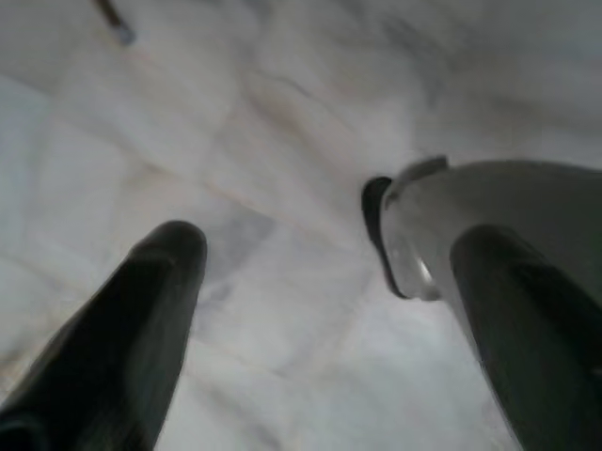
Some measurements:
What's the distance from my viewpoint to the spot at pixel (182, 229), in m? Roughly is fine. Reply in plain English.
Looking through the camera, the spot at pixel (182, 229) is about 0.09 metres away.
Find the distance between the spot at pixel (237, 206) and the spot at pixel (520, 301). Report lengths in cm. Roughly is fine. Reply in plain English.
The Euclidean distance from the spot at pixel (237, 206) to the spot at pixel (520, 301) measures 54 centimetres.
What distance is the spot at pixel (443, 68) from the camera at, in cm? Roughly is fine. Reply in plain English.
From the lens, the spot at pixel (443, 68) is about 55 centimetres away.
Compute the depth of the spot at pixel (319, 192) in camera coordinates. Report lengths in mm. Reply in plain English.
Looking through the camera, the spot at pixel (319, 192) is about 585 millimetres away.
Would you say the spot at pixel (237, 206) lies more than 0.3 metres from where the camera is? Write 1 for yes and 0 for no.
1
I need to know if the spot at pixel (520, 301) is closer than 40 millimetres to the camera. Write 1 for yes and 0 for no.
0
